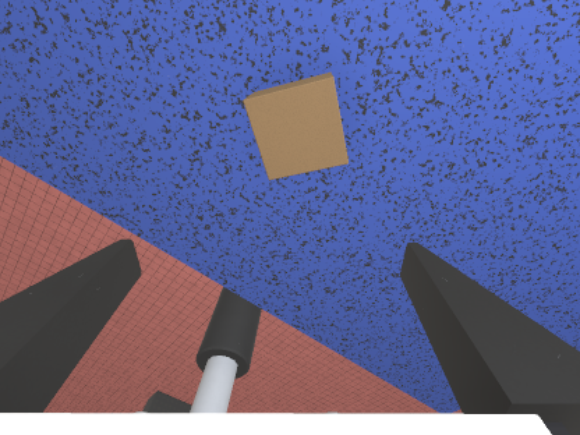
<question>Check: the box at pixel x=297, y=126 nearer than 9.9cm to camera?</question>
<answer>No.</answer>
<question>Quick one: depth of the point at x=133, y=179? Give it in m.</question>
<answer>Approximately 0.335m.</answer>
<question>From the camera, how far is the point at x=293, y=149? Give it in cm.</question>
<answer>Approximately 24.8cm.</answer>
